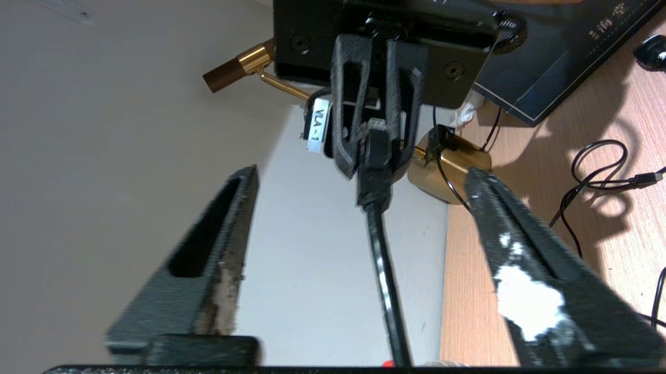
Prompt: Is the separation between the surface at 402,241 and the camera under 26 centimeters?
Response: No.

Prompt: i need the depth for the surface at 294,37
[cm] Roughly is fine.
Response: 18 centimeters.

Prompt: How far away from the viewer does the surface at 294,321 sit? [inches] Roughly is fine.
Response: 19 inches.

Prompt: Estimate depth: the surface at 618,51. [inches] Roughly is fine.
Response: 18 inches.

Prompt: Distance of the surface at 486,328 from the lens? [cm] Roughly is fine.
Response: 48 centimeters.

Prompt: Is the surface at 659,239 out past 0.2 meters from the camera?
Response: Yes.

